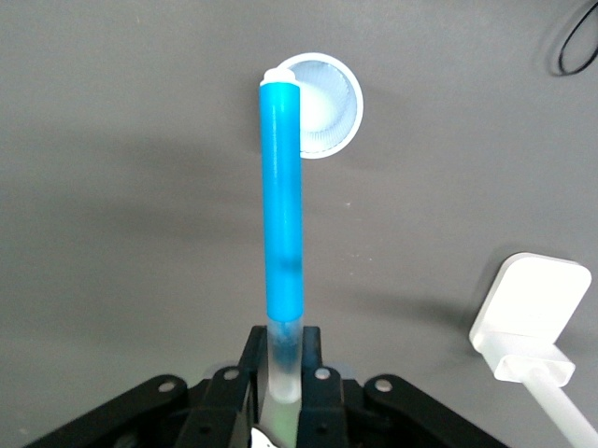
Q: Report the point-to-point distance between the surface at (407, 284) and the surface at (167, 230).
A: Roughly 0.337 m
Q: Could you figure out which of the surface at (466, 22) and the surface at (407, 284) is farther away?
A: The surface at (407, 284)
Q: At what distance from the camera does the surface at (306, 409) appear?
A: Roughly 0.094 m
